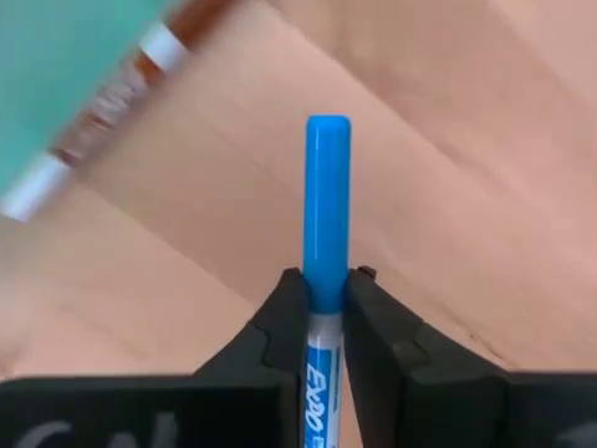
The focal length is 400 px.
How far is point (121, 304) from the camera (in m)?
0.17
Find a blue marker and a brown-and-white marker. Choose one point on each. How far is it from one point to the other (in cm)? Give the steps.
Blue marker: at (327, 162), depth ~ 9.1 cm
Brown-and-white marker: at (173, 36), depth ~ 13.9 cm
Difference in the image plane ~ 7.1 cm
Depth difference = 13.9 - 9.1 = 4.8 cm
Distance = sqrt(difference in the image plane**2 + depth difference**2) = sqrt(7.1**2 + 4.8**2) = 8.6 cm
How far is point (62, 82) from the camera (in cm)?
14.4
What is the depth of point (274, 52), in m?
0.14
